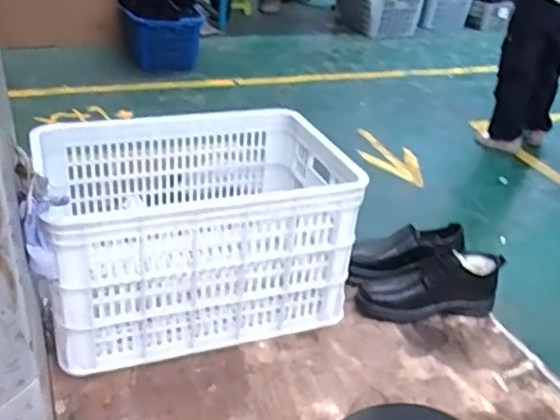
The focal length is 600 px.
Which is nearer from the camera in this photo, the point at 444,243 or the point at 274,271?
the point at 274,271

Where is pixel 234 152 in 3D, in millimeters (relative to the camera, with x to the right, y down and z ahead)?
(-92, -117, 1214)

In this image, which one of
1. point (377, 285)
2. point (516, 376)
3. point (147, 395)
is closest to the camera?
point (147, 395)

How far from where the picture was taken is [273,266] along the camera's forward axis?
39.31 inches

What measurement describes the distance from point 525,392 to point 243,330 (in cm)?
47.2

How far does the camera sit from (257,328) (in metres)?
1.044

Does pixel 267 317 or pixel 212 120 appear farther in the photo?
pixel 212 120

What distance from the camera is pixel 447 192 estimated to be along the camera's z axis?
2793 mm

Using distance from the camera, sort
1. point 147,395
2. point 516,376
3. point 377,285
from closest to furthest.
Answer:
1. point 147,395
2. point 516,376
3. point 377,285

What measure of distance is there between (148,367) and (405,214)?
1.915 m

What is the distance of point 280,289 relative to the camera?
1.027 meters

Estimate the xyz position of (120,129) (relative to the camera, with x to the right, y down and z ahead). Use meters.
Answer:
(-0.296, -0.149, 1.103)

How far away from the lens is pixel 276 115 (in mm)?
1202

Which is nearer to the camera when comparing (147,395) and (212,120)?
(147,395)

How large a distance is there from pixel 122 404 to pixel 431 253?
60.1 cm

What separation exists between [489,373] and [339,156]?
450mm

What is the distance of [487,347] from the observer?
3.531 ft

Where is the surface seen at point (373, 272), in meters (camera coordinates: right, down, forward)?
(0.179, 0.120, 1.159)

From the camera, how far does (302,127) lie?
117.9 centimetres

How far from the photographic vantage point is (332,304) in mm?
1084

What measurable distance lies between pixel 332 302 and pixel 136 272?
0.370 m

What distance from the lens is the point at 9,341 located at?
0.651 meters

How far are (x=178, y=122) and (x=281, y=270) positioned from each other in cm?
36.4
